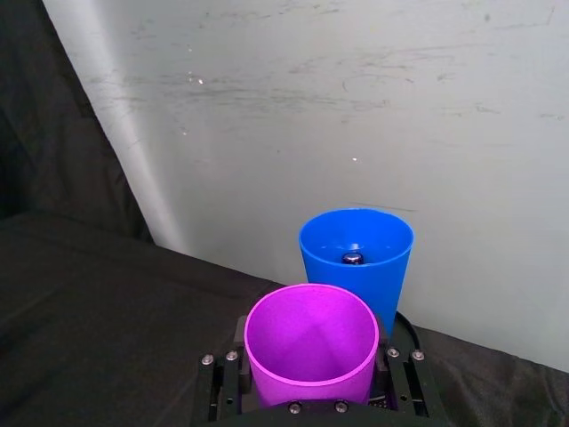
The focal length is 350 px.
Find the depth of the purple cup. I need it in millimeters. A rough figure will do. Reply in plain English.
148 millimeters or so.
